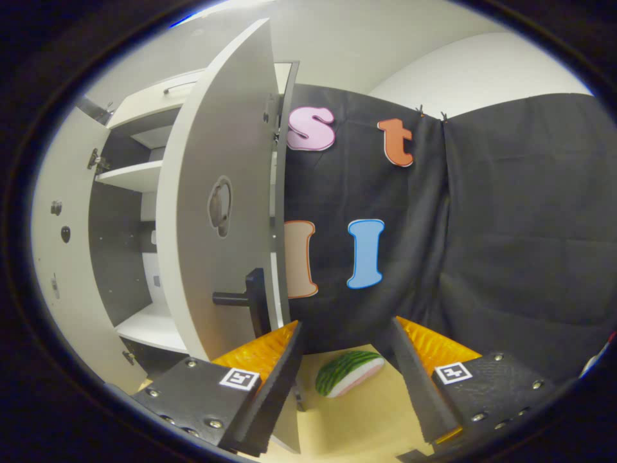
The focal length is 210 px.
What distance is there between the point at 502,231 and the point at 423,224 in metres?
0.372

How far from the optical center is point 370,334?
812 millimetres

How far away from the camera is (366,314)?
0.801 metres

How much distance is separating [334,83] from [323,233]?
2.068 meters

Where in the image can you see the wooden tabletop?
(366, 418)

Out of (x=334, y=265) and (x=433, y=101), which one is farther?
(x=433, y=101)

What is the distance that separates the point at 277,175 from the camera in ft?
1.098

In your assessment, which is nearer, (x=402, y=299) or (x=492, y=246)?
(x=492, y=246)

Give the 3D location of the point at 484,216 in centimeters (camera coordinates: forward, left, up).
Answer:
(65.1, -75.8, 8.3)

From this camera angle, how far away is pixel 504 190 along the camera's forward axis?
0.543 metres

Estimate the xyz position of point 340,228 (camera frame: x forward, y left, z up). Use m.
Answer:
(0.757, -0.118, 0.012)

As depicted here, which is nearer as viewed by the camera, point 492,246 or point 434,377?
point 434,377

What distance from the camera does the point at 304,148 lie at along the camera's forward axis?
703 millimetres

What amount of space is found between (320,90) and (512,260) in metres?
1.156

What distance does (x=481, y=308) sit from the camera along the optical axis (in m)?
0.614

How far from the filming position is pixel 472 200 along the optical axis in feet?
2.342

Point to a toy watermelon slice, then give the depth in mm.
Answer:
(349,373), 497 mm

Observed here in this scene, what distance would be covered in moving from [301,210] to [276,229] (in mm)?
391

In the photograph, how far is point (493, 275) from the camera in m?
0.586
